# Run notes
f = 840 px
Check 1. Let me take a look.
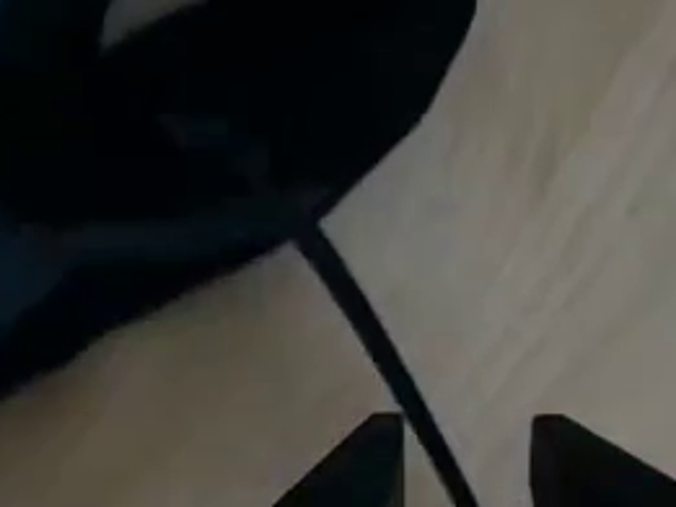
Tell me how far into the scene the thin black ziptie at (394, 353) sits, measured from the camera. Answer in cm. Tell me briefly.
12.5 centimeters, roughly.
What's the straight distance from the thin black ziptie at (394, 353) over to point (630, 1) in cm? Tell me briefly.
7.0 centimeters
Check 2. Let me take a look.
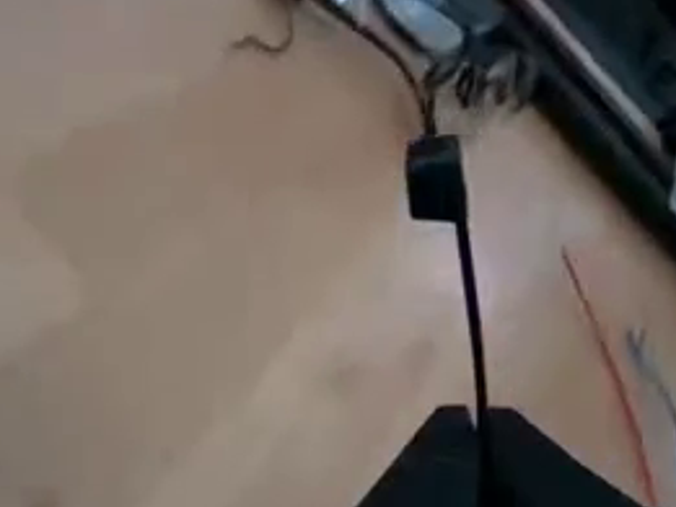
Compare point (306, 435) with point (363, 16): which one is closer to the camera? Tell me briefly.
Closer: point (306, 435)
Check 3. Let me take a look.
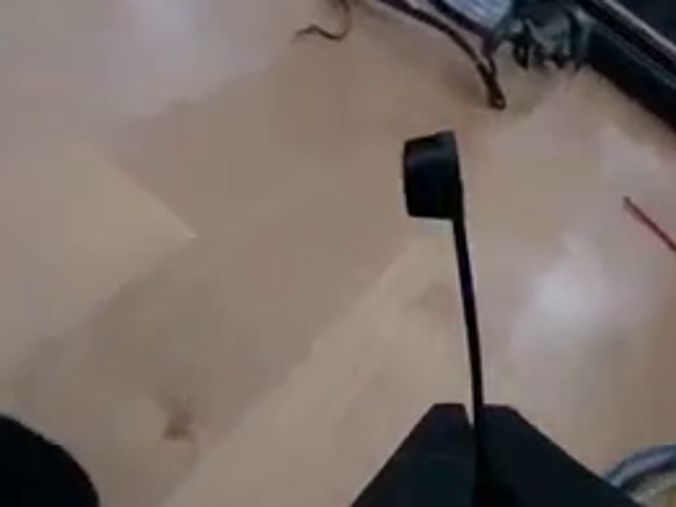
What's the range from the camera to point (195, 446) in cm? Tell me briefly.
About 18.4 centimeters from the camera.
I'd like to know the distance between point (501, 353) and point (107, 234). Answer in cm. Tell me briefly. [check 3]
Approximately 12.3 centimeters.
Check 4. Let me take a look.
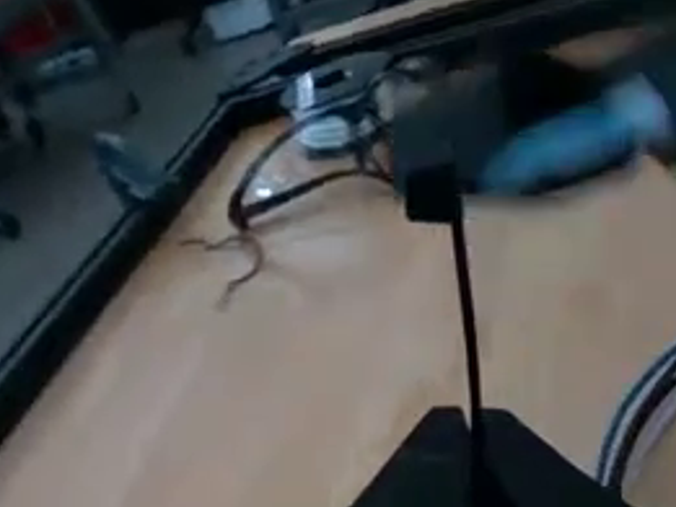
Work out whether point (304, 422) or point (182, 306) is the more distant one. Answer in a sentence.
I'd go with point (182, 306).
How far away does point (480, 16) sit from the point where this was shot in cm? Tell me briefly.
Roughly 55.3 centimeters.
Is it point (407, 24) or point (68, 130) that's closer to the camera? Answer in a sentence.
Point (407, 24) is in front.
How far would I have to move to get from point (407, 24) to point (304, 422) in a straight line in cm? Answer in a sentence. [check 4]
The distance is about 35.8 centimeters.
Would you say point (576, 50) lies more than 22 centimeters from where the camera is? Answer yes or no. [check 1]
no
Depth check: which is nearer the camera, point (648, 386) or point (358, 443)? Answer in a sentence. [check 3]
Point (358, 443) is closer.
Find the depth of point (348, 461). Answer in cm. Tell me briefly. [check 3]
Somewhere near 20.1 centimeters.
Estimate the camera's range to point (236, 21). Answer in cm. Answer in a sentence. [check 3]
I'd estimate 33.5 centimeters.
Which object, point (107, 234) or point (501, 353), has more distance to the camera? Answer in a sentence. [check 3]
It's point (501, 353).
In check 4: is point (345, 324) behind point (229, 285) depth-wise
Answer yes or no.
no
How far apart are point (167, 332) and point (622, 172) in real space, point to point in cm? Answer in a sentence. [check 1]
The distance is about 8.0 centimeters.
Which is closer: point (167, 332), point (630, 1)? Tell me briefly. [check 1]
Looks like point (167, 332).
